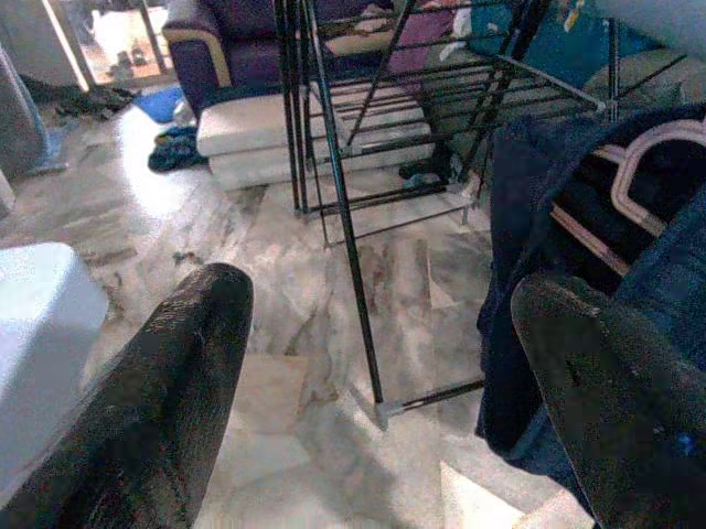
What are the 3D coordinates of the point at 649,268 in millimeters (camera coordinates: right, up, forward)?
(155, -2, 235)

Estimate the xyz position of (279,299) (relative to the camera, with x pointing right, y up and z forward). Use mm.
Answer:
(-200, -90, 1164)

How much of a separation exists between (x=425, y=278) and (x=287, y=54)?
25.06 inches

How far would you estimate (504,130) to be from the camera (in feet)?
1.12

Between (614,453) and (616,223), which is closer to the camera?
(614,453)

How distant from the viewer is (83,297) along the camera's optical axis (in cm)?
25.5

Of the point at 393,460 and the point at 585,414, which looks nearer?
the point at 585,414

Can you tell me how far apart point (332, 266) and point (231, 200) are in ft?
1.65

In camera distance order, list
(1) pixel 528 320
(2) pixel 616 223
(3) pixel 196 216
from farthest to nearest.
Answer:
(3) pixel 196 216 > (2) pixel 616 223 > (1) pixel 528 320

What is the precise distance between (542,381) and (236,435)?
0.90m

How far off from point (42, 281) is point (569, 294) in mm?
256

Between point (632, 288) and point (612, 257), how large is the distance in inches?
1.15

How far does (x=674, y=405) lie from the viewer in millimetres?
59

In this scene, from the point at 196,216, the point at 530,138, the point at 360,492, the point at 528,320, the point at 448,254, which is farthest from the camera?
the point at 196,216

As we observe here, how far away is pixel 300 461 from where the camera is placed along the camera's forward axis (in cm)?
84.9

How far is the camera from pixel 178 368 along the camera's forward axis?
6.4 cm

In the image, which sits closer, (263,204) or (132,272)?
(132,272)

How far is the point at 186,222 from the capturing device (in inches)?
56.68

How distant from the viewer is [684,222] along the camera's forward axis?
21.8cm

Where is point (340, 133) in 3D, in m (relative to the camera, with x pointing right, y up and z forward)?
(-0.028, 0.227, 0.778)

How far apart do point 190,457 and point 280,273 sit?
3.882 feet

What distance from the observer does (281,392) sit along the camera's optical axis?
3.146 feet

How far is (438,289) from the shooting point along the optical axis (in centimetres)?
116.0
